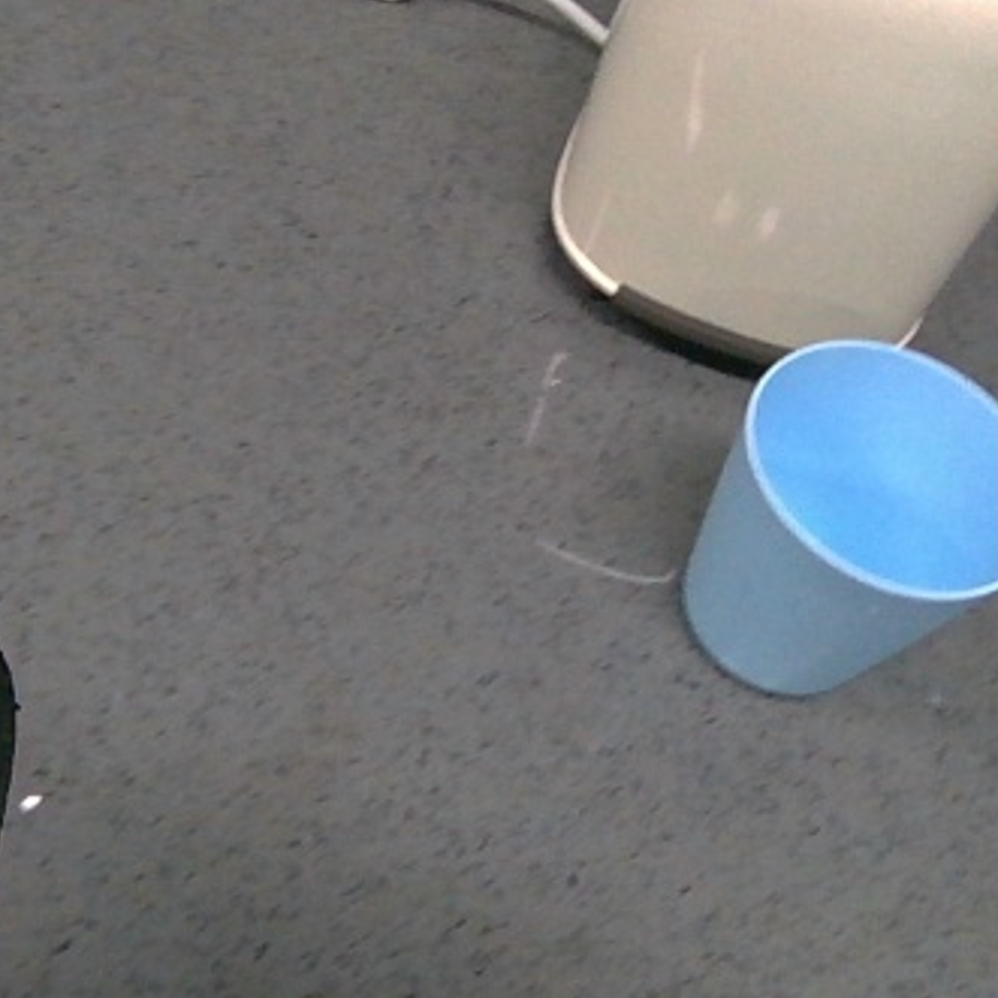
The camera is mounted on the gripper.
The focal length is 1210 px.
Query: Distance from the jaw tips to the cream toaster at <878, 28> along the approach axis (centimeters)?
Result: 24.8 cm.
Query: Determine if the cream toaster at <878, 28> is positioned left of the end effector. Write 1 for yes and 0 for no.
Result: 0
